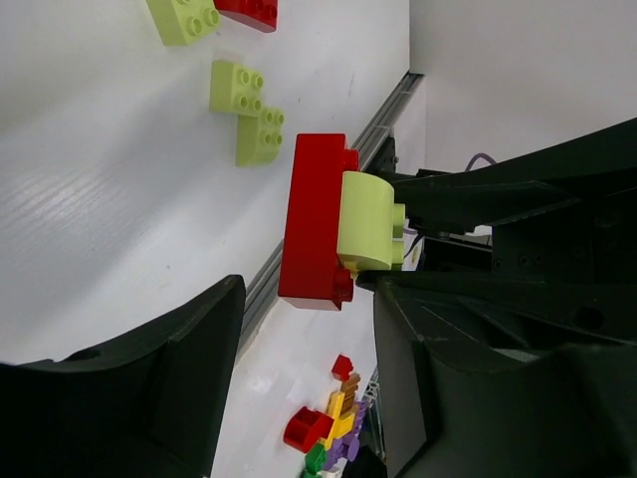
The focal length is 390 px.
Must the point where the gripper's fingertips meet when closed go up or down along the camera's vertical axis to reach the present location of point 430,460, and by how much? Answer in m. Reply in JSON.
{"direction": "down", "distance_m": 0.025}

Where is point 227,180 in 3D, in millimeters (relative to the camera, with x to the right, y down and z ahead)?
(-70, -48, 302)

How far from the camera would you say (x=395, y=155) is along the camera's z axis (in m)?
0.645

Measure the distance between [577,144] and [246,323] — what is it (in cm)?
30.4

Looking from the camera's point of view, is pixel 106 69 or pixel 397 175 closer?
pixel 106 69

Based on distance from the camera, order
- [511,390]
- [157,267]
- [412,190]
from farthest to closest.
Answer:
[157,267], [412,190], [511,390]

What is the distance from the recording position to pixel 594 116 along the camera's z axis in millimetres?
636

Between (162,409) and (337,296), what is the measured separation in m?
0.073

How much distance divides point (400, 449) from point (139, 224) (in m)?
0.203

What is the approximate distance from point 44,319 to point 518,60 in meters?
0.716

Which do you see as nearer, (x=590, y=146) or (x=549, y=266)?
(x=590, y=146)

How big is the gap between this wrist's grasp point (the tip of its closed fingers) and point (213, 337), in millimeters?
45

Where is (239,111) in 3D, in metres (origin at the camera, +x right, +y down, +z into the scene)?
(-0.055, -0.091, 0.270)

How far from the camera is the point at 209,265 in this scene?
0.999ft

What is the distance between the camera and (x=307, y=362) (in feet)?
1.687

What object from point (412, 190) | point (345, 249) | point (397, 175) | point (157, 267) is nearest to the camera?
point (345, 249)

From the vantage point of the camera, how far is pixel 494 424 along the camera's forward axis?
4.9cm

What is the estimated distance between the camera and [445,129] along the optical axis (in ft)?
2.531

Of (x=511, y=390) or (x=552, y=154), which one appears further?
(x=552, y=154)

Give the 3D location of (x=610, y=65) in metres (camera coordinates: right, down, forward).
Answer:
(0.436, -0.265, 0.578)

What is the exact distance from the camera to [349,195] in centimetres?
14.1

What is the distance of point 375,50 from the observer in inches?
19.83

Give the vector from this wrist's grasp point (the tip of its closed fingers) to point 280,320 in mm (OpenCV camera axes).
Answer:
(-35, 65, 264)

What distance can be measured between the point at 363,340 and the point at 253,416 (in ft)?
1.219

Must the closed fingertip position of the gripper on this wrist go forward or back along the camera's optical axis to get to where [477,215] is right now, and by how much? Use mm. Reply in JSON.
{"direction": "forward", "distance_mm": 30}

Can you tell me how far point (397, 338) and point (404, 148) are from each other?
62.9cm

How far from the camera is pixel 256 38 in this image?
0.971 feet
